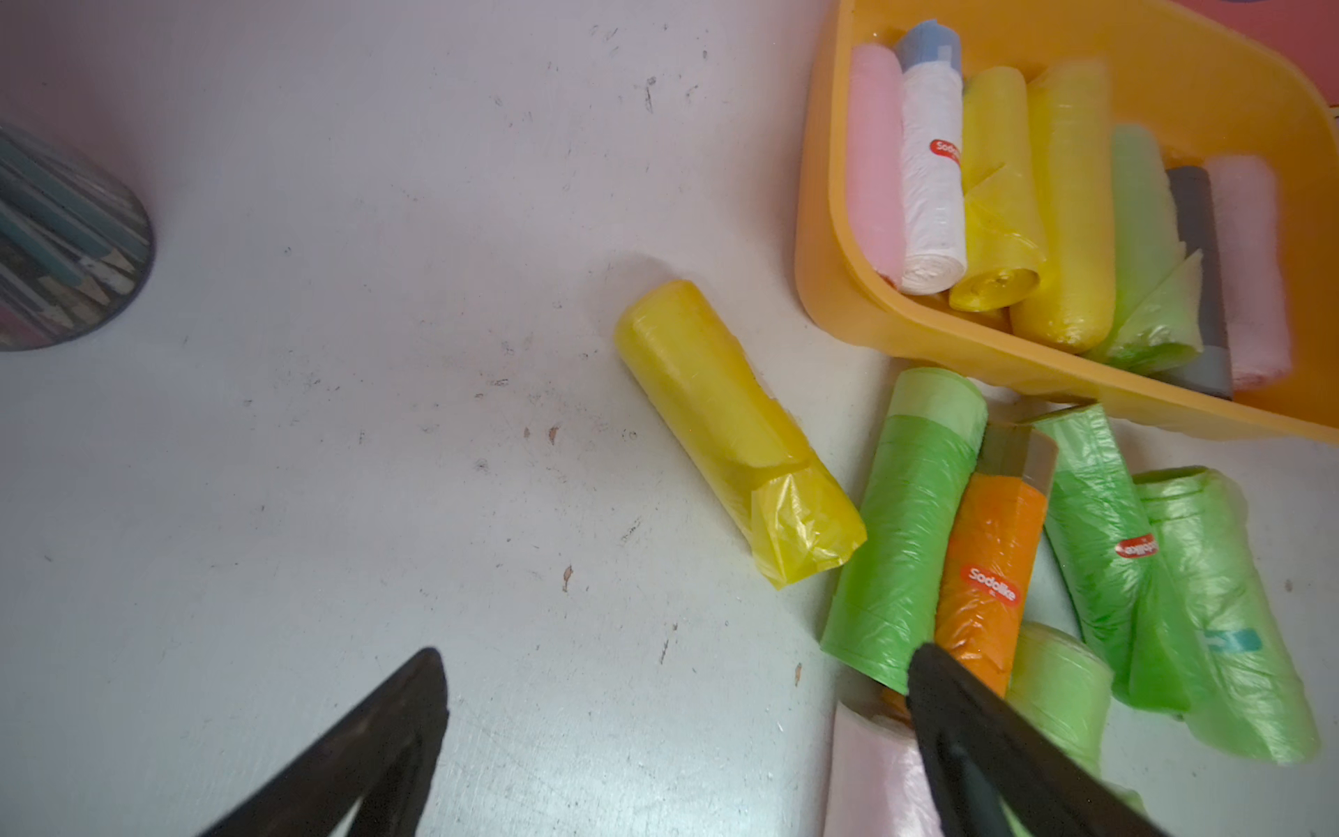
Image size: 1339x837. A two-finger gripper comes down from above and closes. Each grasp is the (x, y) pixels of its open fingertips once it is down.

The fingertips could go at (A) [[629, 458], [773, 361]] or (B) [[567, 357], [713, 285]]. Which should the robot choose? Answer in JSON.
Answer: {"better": "A", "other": "off_balance"}

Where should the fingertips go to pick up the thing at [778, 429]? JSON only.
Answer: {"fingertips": [[667, 473], [777, 393]]}

